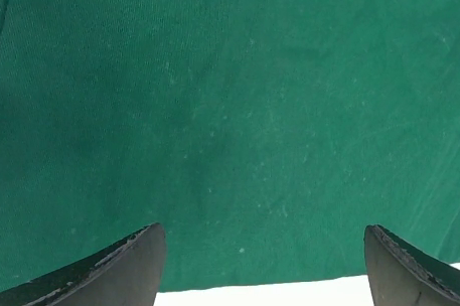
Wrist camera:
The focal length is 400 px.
Operator: Would moving the gripper 50 millimeters in its pointing direction leave it still before the green cloth at column 268, row 98?
A: Yes
B: No
Robot: A
Operator: Sighting down the gripper, is the green cloth at column 268, row 98 within 37 millimeters of that line?
A: Yes
B: No
Robot: A
